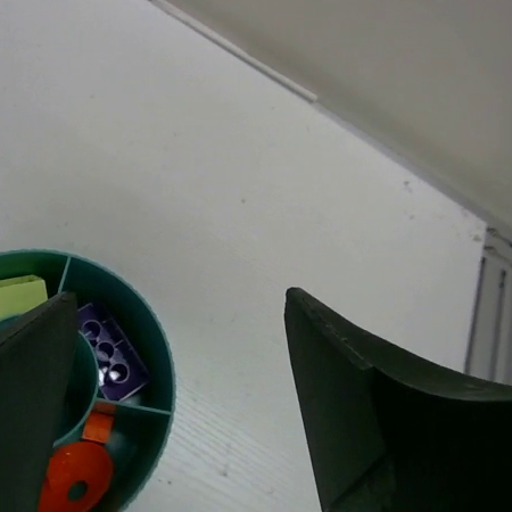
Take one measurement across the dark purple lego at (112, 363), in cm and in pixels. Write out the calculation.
Physical span ≈ 6.2 cm
Endpoints: (80, 309), (131, 394)
Span in the image = √((131 − 80)² + (394 − 309)²) = 99 px
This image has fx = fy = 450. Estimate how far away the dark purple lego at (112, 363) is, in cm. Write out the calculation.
Depth = focal length × physical span / span in the image = 450 × 6.2 / 99 = 28.2 cm
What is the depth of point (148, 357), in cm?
27.2
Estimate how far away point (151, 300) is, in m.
0.36
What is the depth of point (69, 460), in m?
0.26
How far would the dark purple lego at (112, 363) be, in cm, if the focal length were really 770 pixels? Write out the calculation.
Depth = focal length × physical span / span in the image = 770 × 6.2 / 99 = 48.2 cm
